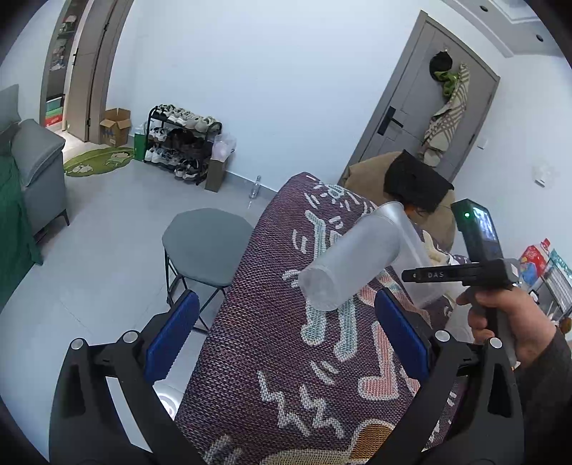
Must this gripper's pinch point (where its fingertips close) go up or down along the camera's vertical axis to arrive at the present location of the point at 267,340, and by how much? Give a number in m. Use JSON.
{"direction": "down", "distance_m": 0.061}

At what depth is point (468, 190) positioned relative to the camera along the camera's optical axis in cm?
126.4

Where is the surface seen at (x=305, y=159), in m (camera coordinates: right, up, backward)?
(0.152, 0.551, -1.677)

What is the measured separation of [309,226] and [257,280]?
0.160 metres

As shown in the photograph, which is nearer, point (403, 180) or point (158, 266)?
point (403, 180)

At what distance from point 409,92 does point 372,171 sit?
3.087 feet

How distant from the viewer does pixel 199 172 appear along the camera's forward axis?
1635 mm

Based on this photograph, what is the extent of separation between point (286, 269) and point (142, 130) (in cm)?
217.2

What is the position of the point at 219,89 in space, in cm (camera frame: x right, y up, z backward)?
(-53.3, 111.5, -144.5)

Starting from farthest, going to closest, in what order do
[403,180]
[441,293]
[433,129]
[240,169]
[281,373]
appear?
[240,169], [433,129], [403,180], [441,293], [281,373]

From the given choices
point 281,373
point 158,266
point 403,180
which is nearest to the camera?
point 281,373

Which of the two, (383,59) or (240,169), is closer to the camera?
(383,59)

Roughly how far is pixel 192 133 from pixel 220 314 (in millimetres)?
1741

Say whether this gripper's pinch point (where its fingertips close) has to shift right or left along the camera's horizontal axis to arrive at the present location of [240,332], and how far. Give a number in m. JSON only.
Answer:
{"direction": "left", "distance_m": 0.036}

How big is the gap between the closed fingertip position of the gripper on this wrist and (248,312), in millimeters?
70

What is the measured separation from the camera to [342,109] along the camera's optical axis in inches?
55.51

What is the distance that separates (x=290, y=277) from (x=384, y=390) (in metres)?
0.172

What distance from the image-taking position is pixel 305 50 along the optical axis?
3.929ft

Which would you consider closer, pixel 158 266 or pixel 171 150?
pixel 158 266

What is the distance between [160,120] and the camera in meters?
1.416

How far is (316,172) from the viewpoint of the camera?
5.640ft

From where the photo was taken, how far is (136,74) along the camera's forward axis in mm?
1363

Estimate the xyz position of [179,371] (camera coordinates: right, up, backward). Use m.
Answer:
(-0.452, -0.602, -0.707)

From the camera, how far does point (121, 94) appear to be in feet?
4.890

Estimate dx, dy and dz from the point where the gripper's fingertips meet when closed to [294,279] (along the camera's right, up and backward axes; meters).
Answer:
(0.010, -0.023, -0.119)

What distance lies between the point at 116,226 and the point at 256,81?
142.2 cm

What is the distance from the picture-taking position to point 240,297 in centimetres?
18.7
